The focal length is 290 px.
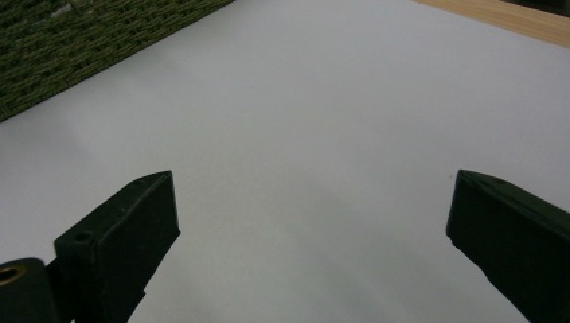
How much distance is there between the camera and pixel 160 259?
0.082 m

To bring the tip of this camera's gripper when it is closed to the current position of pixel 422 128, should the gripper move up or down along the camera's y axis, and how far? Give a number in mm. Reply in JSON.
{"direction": "up", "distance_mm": 33}

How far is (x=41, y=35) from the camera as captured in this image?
28.7 cm

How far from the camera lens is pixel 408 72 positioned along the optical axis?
0.281 metres

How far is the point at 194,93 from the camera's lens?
29.7 cm

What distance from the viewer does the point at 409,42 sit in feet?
1.011

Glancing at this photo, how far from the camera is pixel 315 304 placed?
171mm

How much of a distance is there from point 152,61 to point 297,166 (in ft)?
0.764

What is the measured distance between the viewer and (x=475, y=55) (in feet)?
0.934

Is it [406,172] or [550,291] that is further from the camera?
[406,172]

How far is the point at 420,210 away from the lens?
0.198 metres

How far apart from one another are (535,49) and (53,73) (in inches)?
19.36

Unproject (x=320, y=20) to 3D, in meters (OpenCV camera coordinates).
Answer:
(0.044, -0.169, 0.351)

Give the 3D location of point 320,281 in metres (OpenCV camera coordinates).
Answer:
(0.022, 0.074, 0.178)

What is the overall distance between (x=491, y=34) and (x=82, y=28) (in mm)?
429

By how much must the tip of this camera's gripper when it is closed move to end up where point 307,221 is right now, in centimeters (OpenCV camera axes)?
(0.7, 3.5, 9.0)

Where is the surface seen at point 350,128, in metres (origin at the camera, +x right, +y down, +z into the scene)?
(0.055, -0.028, 0.247)

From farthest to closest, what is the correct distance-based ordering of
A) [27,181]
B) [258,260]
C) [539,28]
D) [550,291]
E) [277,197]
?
[539,28] → [27,181] → [277,197] → [258,260] → [550,291]

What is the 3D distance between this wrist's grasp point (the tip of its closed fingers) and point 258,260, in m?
0.100

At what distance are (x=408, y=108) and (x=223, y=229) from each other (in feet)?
0.602

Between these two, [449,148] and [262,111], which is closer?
[449,148]

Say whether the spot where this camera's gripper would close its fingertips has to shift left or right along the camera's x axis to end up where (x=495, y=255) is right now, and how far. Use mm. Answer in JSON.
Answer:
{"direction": "right", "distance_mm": 47}

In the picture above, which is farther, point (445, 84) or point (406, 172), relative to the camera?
point (445, 84)

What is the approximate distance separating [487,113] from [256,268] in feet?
0.730

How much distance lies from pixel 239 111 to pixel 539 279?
24.2 centimetres

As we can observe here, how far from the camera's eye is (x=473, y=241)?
84 mm

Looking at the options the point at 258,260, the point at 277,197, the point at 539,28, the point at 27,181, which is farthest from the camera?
the point at 539,28
